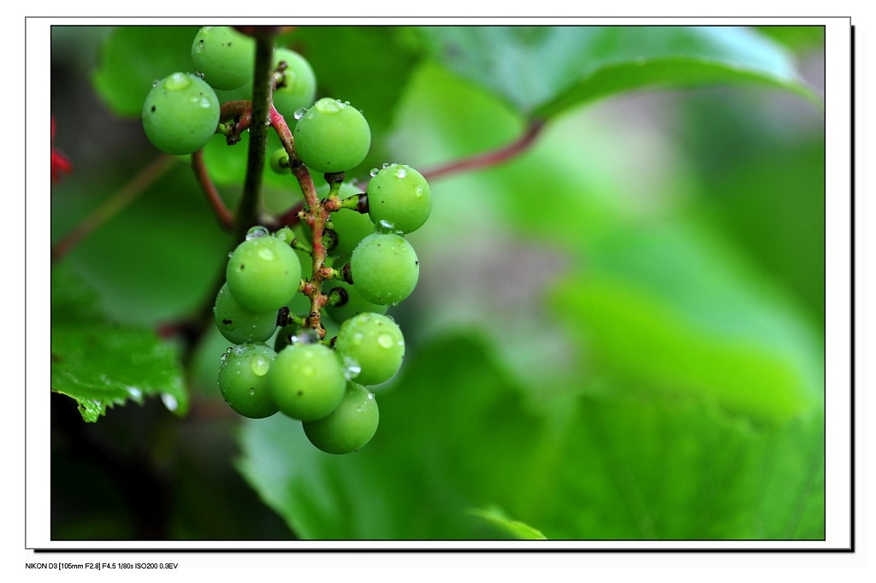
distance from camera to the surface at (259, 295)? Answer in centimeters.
17.5 cm
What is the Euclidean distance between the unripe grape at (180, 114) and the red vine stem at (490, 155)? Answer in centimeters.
9.4 cm
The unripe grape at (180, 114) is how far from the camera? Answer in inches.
7.1 in
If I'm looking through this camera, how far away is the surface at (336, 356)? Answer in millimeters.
178 mm
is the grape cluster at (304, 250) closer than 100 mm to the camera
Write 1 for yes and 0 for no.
0
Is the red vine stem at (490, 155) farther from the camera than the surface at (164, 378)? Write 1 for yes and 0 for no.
1
